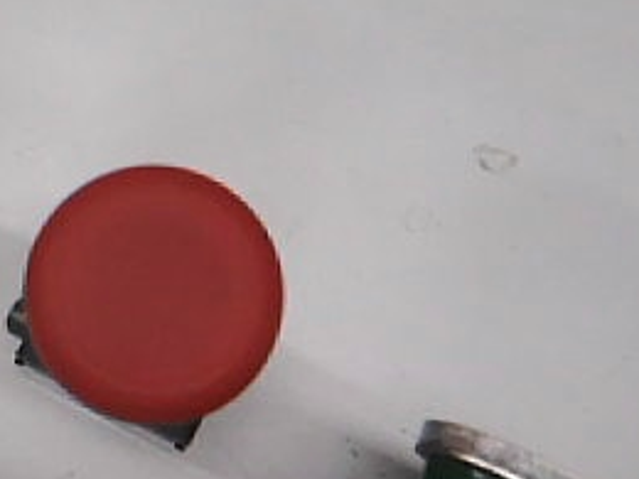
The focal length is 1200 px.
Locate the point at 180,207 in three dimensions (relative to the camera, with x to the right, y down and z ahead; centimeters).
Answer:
(-2.1, -0.5, 17.9)

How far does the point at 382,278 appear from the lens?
0.852ft

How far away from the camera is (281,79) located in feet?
0.874

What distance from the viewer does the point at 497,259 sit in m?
0.266

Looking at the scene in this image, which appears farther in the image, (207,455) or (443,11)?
(443,11)

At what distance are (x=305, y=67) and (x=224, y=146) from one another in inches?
1.05

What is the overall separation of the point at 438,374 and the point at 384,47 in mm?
74

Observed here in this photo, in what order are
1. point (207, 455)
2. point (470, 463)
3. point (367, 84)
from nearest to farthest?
point (470, 463) → point (207, 455) → point (367, 84)

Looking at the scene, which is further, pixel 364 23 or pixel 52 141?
pixel 364 23

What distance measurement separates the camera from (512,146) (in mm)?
274

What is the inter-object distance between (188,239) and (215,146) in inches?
3.32

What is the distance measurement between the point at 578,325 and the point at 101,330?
0.423 feet

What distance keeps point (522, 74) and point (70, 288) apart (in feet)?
0.465

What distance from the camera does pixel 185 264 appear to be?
0.579ft

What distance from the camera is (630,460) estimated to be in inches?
10.30

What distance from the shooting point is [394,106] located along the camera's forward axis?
27.0cm

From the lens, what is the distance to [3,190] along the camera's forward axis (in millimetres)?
247

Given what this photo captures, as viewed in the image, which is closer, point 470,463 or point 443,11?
point 470,463

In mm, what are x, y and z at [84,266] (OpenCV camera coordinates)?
(-34, 4, 173)

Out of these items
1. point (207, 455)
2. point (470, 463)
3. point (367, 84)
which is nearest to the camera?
point (470, 463)

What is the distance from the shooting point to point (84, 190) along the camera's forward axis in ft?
0.584

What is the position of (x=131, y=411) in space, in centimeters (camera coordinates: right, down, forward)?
(-2.7, 2.5, 17.1)

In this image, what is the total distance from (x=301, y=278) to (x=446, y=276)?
0.105ft
